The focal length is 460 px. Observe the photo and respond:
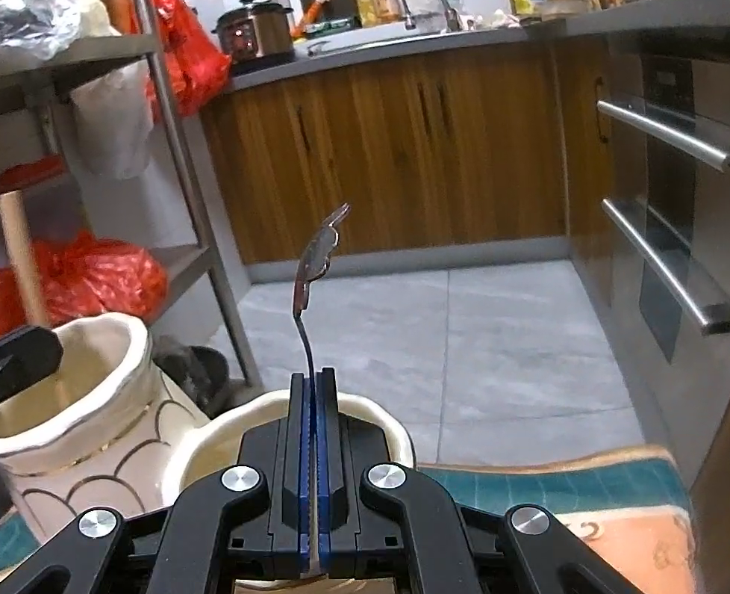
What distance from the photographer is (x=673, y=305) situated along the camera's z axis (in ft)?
2.144

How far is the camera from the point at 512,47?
3.957ft

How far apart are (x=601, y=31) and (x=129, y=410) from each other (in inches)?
37.51

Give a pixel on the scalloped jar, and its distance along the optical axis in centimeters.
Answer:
[105,446], 12.3 centimeters

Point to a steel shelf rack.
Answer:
(157, 95)

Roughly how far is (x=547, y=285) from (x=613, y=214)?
60.8 centimetres

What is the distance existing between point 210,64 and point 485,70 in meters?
0.848

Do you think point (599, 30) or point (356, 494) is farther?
point (599, 30)

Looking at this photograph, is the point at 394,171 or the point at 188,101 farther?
the point at 394,171

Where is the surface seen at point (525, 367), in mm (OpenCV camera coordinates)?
(406, 180, 1103)

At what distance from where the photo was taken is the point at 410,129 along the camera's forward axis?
4.578 ft

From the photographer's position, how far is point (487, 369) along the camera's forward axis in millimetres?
1127

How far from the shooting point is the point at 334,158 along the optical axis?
148.7cm

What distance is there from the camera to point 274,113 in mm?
1434

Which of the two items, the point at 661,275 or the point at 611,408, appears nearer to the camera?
the point at 661,275

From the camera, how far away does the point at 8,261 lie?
0.726 meters

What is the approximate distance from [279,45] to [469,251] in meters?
1.007

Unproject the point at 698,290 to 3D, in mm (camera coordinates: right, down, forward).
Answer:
(488, -3, 541)

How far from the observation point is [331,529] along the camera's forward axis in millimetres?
71
